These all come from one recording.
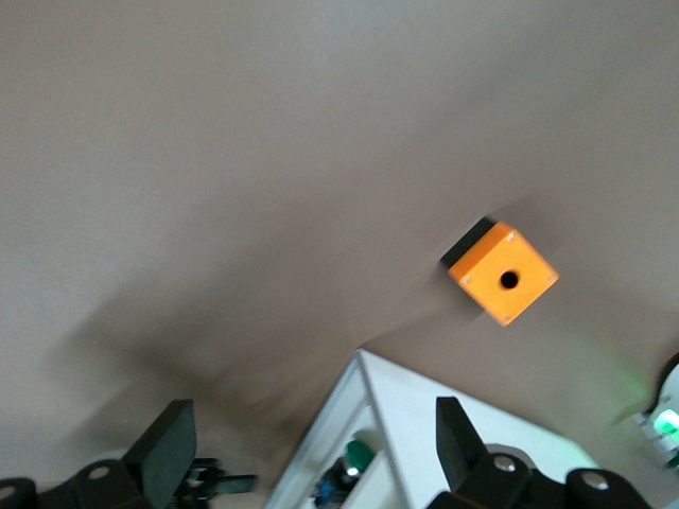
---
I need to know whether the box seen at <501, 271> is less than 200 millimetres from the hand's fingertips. no
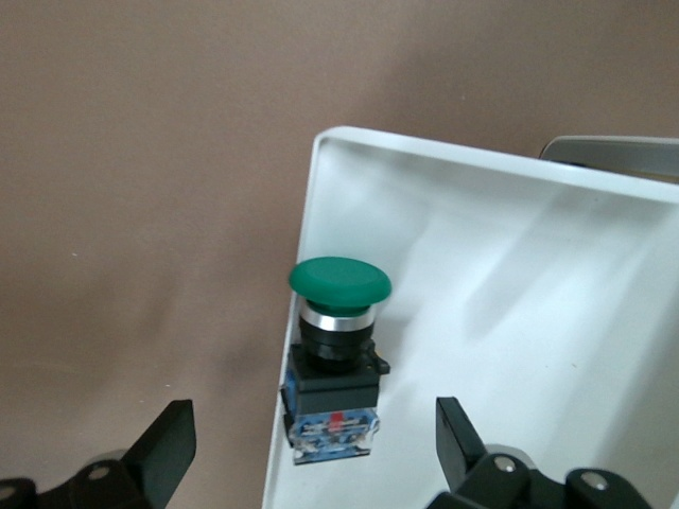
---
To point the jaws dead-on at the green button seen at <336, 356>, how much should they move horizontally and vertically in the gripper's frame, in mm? right by 9 millimetres, up by 11 millimetres
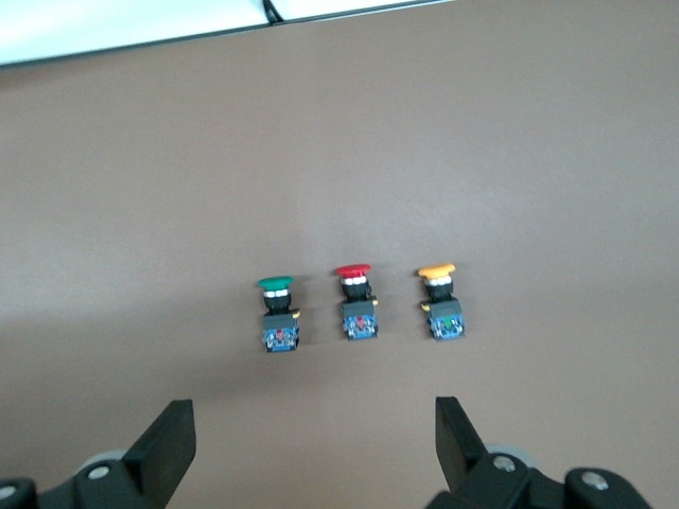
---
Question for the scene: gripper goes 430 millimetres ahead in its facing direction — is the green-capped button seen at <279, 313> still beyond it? no
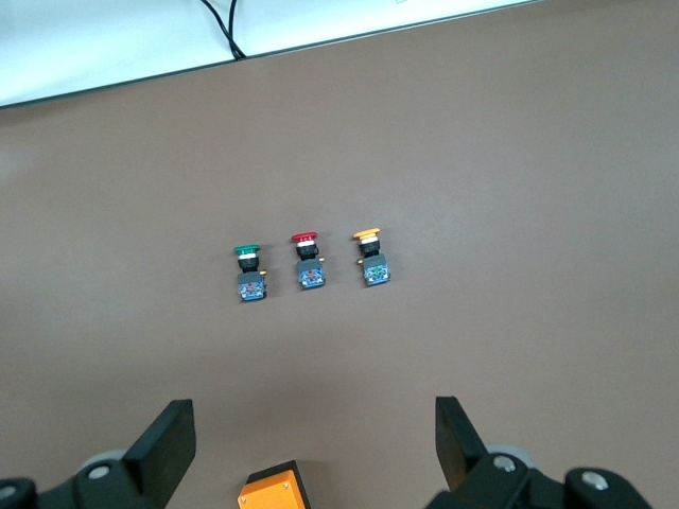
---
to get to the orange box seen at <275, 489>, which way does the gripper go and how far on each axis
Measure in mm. left by 73 millimetres, down by 284 millimetres, forward by 336 millimetres
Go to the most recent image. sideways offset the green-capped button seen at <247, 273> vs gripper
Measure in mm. left by 118 millimetres
